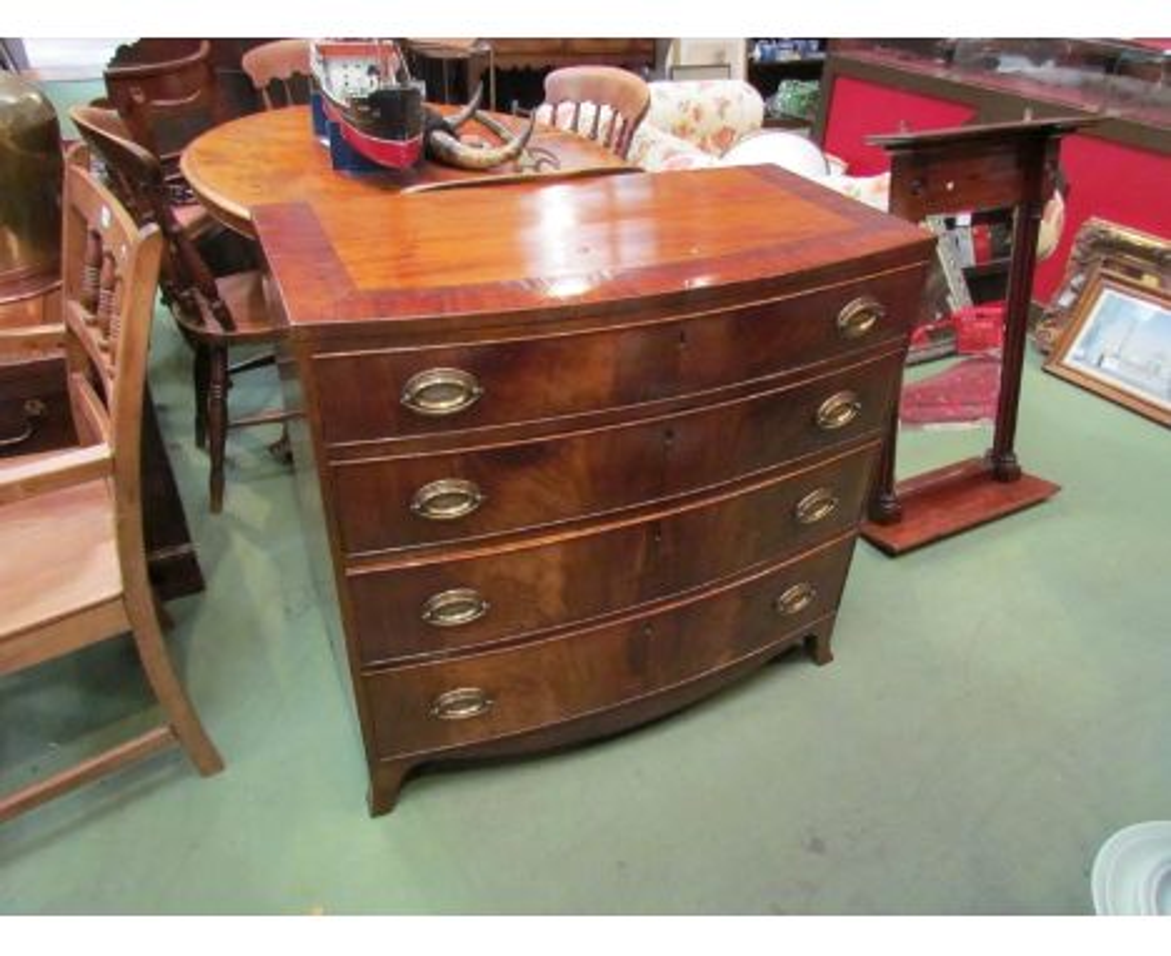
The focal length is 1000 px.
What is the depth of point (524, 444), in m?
1.42
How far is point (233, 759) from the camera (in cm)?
189.5
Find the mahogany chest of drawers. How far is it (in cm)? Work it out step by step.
Location: (581, 439)
Endpoints: (331, 604), (912, 228)
Size in pixels = √((912 - 331)² + (604 - 228)²) = 692 px
Actual size ≈ 106.1 cm
Distance from the camera = focal length × actual size / size in pixels = 1000 × 106.1 / 692 = 153.3 cm
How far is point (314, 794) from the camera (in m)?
1.84
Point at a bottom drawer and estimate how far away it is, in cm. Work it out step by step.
Location: (601, 661)
Endpoints: (376, 732), (841, 586)
Size in pixels = √((841 - 376)² + (732 - 586)²) = 487 px
Actual size ≈ 85.1 cm
Distance from the camera = focal length × actual size / size in pixels = 1000 × 85.1 / 487 = 174.7 cm
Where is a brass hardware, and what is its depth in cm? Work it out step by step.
Location: (441, 391)
Endpoints: (401, 396), (481, 389)
Size in pixels = √((481 - 401)² + (396 - 389)²) = 80 px
Actual size ≈ 10.8 cm
Distance from the camera = focal length × actual size / size in pixels = 1000 × 10.8 / 80 = 135.0 cm
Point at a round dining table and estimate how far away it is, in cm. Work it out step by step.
Location: (316, 181)
Endpoints: (181, 166), (631, 166)
Size in pixels = 631 - 181 = 450 px
Actual size ≈ 100.6 cm
Distance from the camera = focal length × actual size / size in pixels = 1000 × 100.6 / 450 = 223.6 cm
